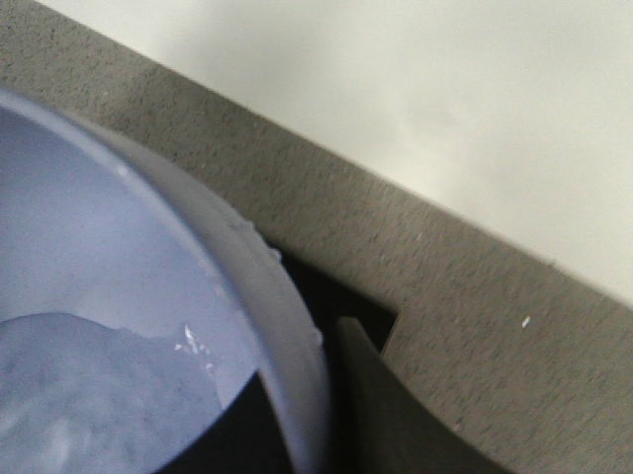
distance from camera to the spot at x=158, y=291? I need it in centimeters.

14.9 cm.

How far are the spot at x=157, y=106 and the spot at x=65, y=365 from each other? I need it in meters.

0.320 m.

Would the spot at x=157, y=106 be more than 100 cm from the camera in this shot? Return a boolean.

False

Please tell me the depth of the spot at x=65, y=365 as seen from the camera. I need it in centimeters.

16.0 cm.

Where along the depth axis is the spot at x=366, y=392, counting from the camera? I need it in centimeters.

8.1 cm.

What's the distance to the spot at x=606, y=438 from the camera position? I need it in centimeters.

35.8 cm.

